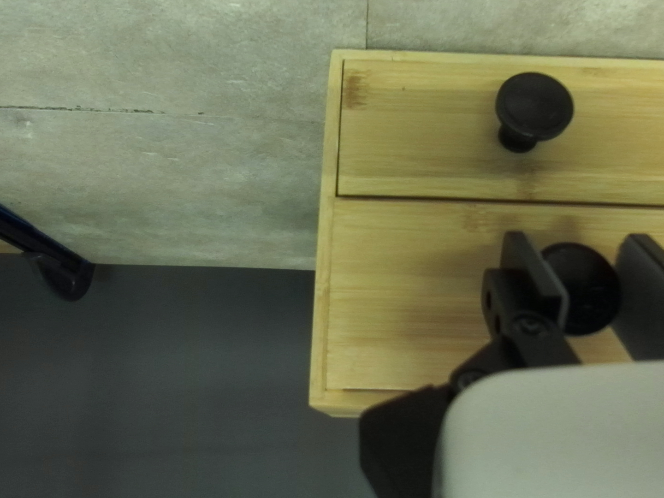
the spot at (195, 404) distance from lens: 22.5 inches.
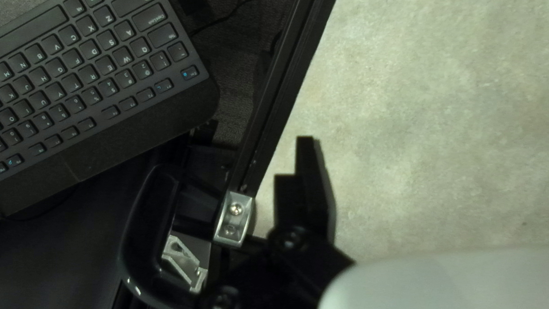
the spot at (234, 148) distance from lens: 51.3 inches.
